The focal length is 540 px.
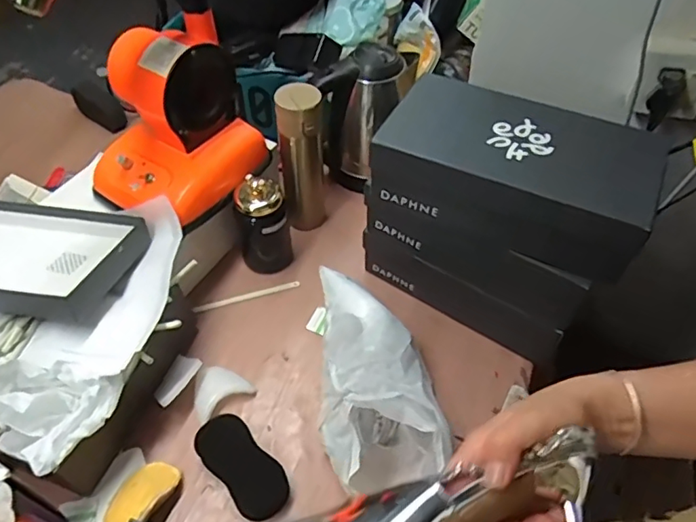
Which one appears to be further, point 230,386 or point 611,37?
point 611,37

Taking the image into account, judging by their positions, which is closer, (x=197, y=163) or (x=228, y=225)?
(x=197, y=163)

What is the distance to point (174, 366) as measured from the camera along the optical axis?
2.405 ft

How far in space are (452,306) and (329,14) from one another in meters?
0.559

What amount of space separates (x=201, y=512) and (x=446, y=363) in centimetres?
36.0

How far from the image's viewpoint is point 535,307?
665 mm

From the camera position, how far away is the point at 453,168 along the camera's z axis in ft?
1.888

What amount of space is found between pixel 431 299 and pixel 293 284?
8.23 inches

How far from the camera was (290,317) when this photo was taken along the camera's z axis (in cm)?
80.2

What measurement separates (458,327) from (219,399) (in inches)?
13.46

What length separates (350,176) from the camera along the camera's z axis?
933 mm

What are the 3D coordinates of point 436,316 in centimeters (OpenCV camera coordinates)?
(12.8, 8.0, 78.7)

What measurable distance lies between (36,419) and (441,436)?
1.446ft

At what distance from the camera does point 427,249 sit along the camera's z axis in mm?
717

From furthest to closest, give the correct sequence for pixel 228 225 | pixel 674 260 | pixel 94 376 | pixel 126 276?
pixel 674 260 → pixel 228 225 → pixel 126 276 → pixel 94 376

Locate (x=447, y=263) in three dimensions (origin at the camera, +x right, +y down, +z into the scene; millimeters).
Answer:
(130, 3, 711)

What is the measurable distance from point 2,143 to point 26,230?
0.382m

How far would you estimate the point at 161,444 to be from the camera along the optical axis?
26.67 inches

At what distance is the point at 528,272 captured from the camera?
2.071 feet

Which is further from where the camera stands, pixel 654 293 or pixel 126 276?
pixel 654 293

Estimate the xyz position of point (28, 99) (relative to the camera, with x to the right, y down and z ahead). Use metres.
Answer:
(-0.620, -0.312, 1.054)

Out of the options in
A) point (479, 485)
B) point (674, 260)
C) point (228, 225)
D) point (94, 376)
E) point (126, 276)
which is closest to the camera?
point (479, 485)

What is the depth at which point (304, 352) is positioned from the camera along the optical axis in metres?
0.756
